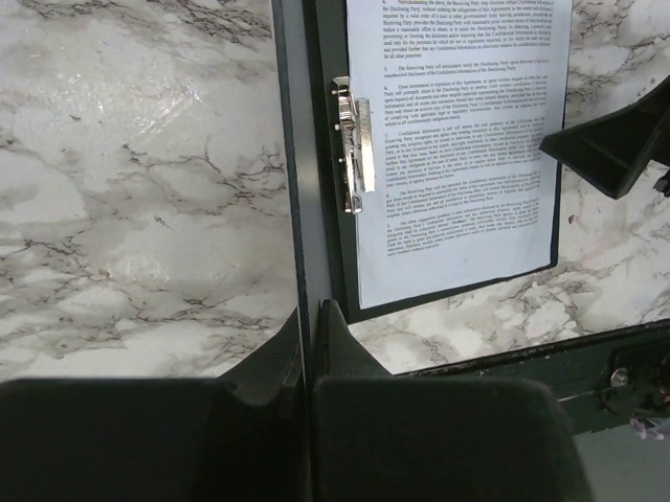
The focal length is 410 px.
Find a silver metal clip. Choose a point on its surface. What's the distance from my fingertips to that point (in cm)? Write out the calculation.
Where the fingertips would meet: at (319, 308), depth ≈ 14.9 cm
Silver metal clip: at (354, 126), depth ≈ 31.6 cm
Ahead = object depth − fingertip depth = 31.6 − 14.9 = 16.7 cm
Right of the fingertips ≈ 1.9 cm
Down from the fingertips ≈ -11.9 cm
Straight-line distance = √(ahead² + right² + down²) = √(16.7² + 1.9² + (-11.9)²) = 20.6 cm
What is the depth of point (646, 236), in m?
0.46
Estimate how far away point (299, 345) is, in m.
0.10
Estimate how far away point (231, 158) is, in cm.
30.1
